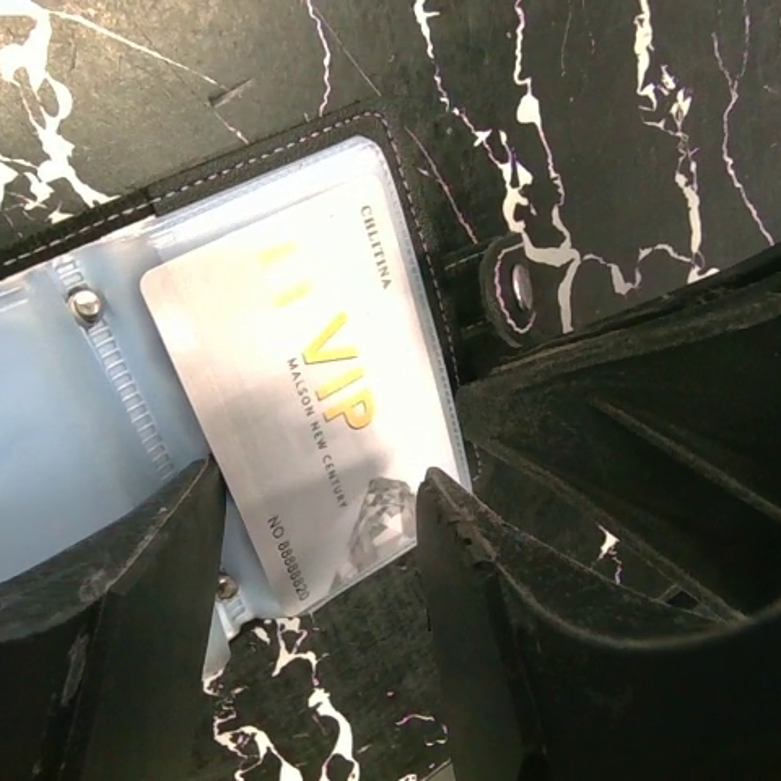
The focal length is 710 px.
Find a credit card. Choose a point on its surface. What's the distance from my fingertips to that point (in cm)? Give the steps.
Where the fingertips would meet: pixel (316, 481), depth ≈ 14.9 cm
Credit card: pixel (290, 305), depth ≈ 14.3 cm
Ahead = object depth - fingertip depth = 14.3 - 14.9 = -0.6 cm
Right of the fingertips ≈ -0.5 cm
Down from the fingertips ≈ -3.6 cm
Distance = √(ahead² + right² + down²) = √((-0.6)² + (-0.5)² + (-3.6)²) = 3.7 cm
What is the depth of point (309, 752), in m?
0.197
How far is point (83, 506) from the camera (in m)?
0.141
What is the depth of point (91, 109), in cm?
13.0
